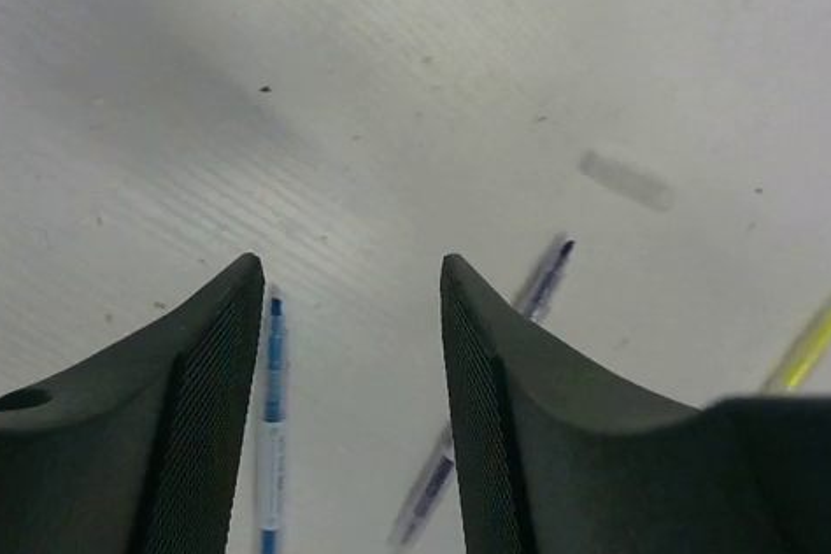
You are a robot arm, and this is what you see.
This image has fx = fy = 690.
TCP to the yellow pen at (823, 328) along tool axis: 6.3 centimetres
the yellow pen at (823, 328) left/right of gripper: Right
